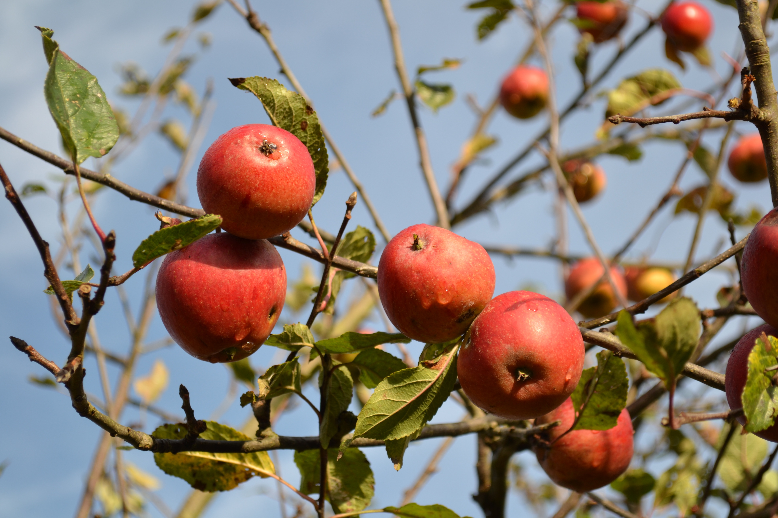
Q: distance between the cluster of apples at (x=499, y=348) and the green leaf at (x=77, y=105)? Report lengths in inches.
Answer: Close to 9.8 in.
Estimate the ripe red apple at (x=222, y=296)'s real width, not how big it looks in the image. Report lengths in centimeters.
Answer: Just about 7.3 cm.
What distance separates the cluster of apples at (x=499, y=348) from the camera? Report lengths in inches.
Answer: 18.3 in or so.
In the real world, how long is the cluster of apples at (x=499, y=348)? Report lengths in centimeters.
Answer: 17.5 cm, roughly.
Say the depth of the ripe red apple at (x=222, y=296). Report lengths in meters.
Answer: 0.474 m or so.
